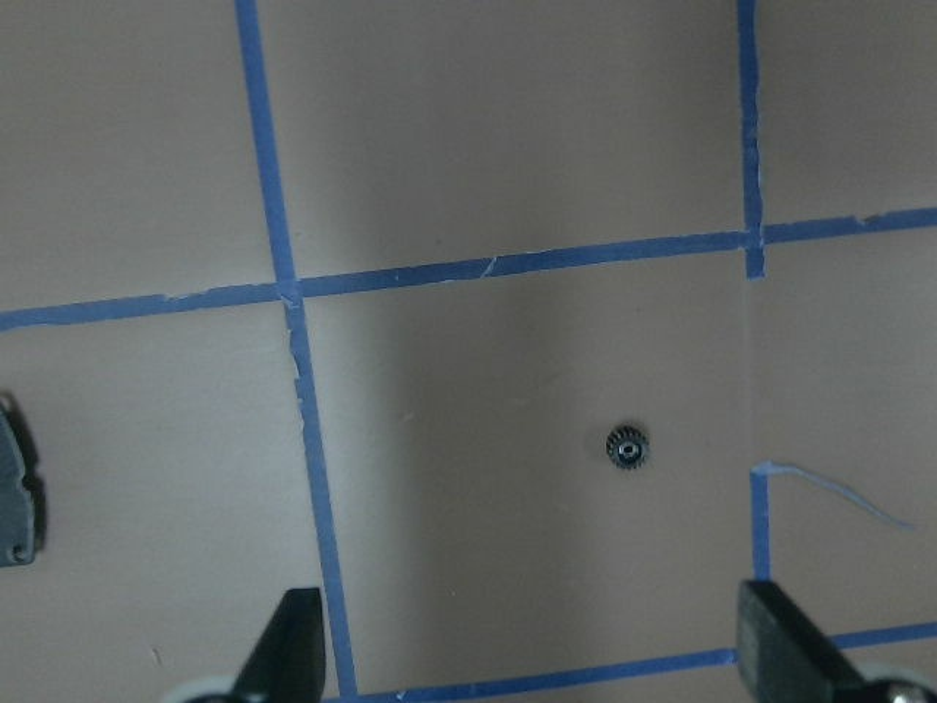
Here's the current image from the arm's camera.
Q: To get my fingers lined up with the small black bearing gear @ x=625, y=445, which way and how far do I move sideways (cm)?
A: right 6.9 centimetres
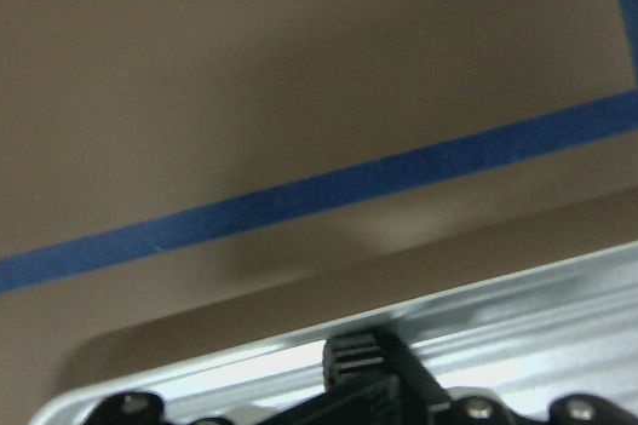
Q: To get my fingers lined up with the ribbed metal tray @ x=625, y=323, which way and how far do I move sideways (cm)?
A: right 5.9 centimetres
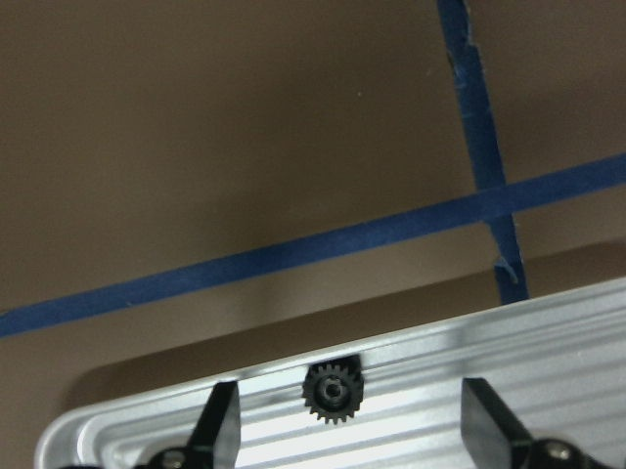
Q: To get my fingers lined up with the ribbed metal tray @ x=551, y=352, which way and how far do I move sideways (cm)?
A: right 7.2 centimetres
